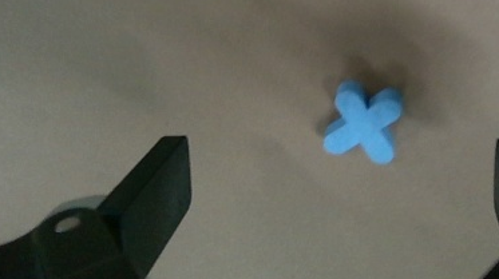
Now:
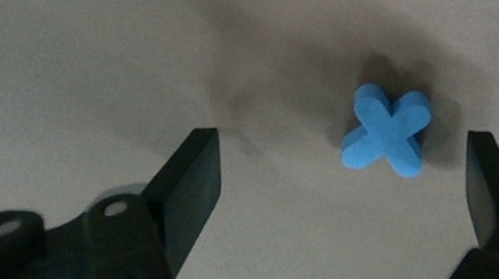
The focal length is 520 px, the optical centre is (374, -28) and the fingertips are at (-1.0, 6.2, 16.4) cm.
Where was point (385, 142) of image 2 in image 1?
[362, 131]
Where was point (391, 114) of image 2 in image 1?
[367, 107]
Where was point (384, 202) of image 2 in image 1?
[360, 186]
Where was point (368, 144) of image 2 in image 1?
[347, 133]
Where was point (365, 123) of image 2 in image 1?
[345, 114]
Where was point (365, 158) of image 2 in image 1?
[344, 145]
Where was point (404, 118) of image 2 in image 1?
[378, 111]
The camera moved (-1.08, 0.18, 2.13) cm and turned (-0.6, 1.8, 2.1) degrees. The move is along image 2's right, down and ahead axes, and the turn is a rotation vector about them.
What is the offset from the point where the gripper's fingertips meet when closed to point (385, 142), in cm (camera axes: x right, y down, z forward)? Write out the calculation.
Same point in image 1: (362, 131)
Lens distortion: small
Corrected for the turn = (362, 131) rotated by (0.6, -1.8, -2.1) degrees = (351, 126)
Parallax in x = 351 - 385 = -34 px
Pixels from centre = 351 - 374 = -23 px
Depth = (focal length * move right - pixels from centre * move ahead) / parallax = (520 * (-1.08) - (-23) * 2.13) / (-34) = (-561.6 - (-48.99)) / (-34) = -512.61 / (-34) = 15.1 cm
Right of the camera = (x - centre x) * depth / focal length = (385 - 374) * 15.1 / 520 = 0.3 cm
Down from the camera = (y - centre y) * depth / focal length = (142 - (-28)) * 15.1 / 520 = 4.9 cm
Offset = (right, down, depth) - fingertips = (0.3, 4.9, 15.1) - (-1.0, 6.2, 16.4) = (1.3, -1.3, -1.3) cm
Between the fingers? maybe
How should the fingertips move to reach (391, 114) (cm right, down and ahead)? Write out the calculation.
Same point in image 1: (367, 107)
Lens distortion: small
Corrected for the turn = (367, 107) rotated by (0.6, -1.8, -2.1) degrees = (356, 102)
Parallax in x = 356 - 391 = -35 px
Pixels from centre = 356 - 374 = -18 px
Depth = (focal length * move right - pixels from centre * move ahead) / parallax = (520 * (-1.08) - (-18) * 2.13) / (-35) = (-561.6 - (-38.34)) / (-35) = -523.26 / (-35) = 15.0 cm
Right of the camera = (x - centre x) * depth / focal length = (391 - 374) * 15.0 / 520 = 0.5 cm
Down from the camera = (y - centre y) * depth / focal length = (114 - (-28)) * 15.0 / 520 = 4.1 cm
Offset = (right, down, depth) - fingertips = (0.5, 4.1, 15.0) - (-1.0, 6.2, 16.4) = (1.5, -2.1, -1.4) cm
Between the fingers? no
